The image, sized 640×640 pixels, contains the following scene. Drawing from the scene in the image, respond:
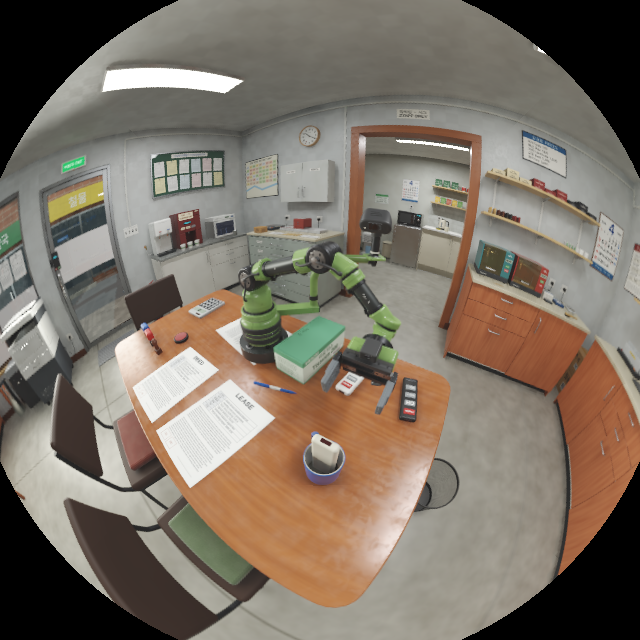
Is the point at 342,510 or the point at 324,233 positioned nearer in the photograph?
the point at 342,510

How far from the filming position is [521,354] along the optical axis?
1.218 meters

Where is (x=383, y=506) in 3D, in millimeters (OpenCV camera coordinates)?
(134, 395, 308)

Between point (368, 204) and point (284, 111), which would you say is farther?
point (368, 204)

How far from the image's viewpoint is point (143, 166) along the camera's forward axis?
4.741ft

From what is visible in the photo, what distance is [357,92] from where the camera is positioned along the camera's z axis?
4.086 feet

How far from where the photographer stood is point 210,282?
2540mm

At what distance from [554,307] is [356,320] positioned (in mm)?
2050

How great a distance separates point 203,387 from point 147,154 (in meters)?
3.018

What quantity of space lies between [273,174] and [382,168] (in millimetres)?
2745

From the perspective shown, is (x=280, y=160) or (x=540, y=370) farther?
(x=280, y=160)

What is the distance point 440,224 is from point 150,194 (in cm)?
485.8

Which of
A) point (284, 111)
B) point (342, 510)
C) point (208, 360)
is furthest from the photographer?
point (284, 111)

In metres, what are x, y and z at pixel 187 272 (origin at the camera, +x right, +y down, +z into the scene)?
(-1.631, -0.585, 2.197)

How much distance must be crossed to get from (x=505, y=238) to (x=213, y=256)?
3.353 meters

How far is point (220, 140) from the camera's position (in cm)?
212.0

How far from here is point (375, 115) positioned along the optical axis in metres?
1.418

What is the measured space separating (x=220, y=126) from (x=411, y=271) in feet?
13.833

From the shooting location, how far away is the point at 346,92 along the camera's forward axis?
1.268 meters

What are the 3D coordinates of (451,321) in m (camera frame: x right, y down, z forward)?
(1.432, 0.016, 1.989)

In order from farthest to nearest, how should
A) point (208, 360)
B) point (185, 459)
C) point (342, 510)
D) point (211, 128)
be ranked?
point (211, 128)
point (208, 360)
point (185, 459)
point (342, 510)

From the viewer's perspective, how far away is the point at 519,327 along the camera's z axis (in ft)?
3.840

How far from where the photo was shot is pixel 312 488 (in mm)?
353
